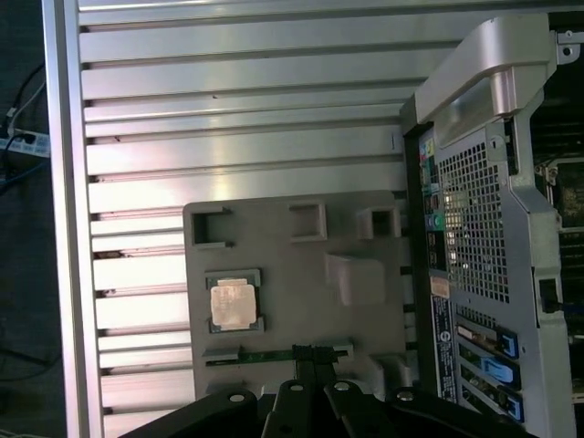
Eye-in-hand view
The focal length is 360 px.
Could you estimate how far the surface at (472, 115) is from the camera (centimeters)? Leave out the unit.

26.0

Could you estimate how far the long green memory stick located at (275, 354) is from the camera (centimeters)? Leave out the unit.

36.1

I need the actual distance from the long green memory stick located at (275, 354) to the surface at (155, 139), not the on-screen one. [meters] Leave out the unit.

0.253

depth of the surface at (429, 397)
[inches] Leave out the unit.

4.3

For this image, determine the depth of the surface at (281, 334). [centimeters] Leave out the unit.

36.6

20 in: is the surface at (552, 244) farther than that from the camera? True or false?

false

